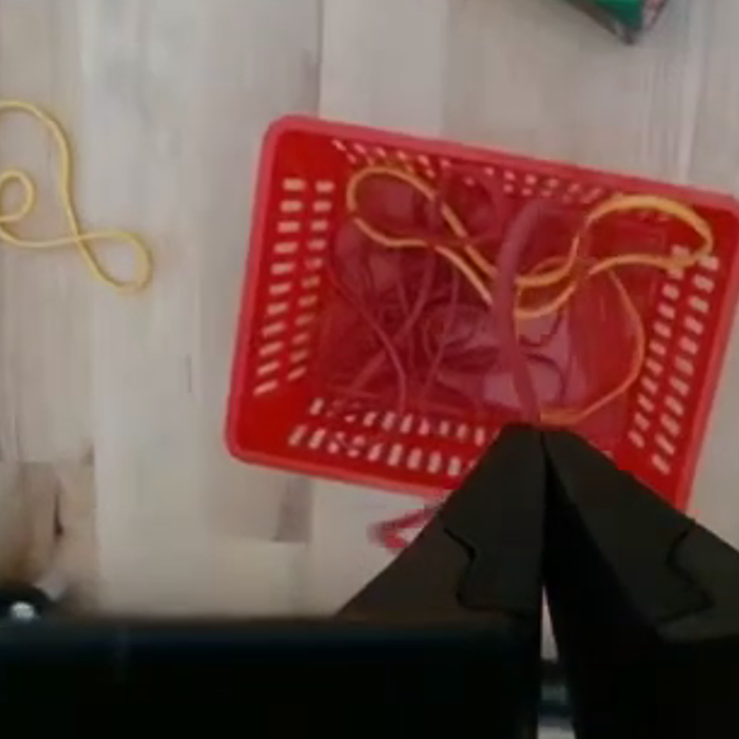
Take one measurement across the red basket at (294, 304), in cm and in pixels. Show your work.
True size: about 15.1 cm
Edge pixels: (243, 284), (717, 371)
Size in the image = sqrt((717 - 243)^2 + (371 - 284)^2) = 482 px
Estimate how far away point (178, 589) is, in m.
0.331
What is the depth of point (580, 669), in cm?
8.1
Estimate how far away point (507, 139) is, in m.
0.290
